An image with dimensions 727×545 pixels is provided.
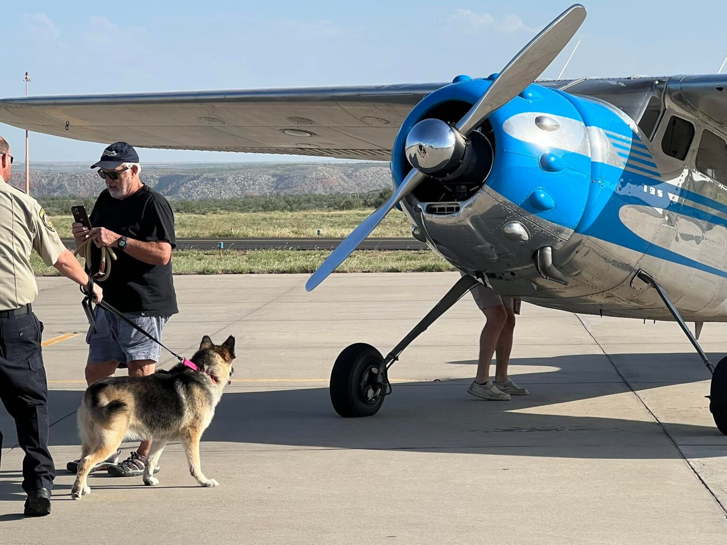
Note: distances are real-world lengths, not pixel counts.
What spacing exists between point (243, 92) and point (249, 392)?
3.04m

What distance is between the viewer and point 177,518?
15.5ft

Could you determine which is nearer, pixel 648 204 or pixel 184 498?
pixel 184 498

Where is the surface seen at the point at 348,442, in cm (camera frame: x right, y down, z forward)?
(-10, 114, 640)

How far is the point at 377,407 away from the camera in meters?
7.36

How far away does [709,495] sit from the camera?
496 centimetres

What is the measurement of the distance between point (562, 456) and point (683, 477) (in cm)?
79

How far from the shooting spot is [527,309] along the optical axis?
14.2 meters

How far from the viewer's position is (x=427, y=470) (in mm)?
5586

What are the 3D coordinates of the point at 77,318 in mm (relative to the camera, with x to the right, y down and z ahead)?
(-4130, 667, 13773)

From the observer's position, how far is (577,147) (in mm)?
5914

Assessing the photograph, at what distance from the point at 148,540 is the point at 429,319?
12.3 ft

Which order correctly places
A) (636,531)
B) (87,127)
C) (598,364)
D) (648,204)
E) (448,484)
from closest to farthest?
(636,531), (448,484), (648,204), (598,364), (87,127)

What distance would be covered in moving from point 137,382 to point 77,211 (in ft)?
3.80

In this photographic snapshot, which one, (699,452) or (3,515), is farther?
(699,452)

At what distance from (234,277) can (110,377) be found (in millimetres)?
14259

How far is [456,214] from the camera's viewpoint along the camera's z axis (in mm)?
5863

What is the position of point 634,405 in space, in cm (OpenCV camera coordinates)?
(216, 106, 758)

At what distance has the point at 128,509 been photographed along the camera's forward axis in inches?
194

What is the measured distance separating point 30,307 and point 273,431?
7.46ft

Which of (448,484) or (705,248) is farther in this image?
(705,248)

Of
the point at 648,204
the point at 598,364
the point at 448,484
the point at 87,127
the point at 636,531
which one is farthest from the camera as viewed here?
the point at 87,127

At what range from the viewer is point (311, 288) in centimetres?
622
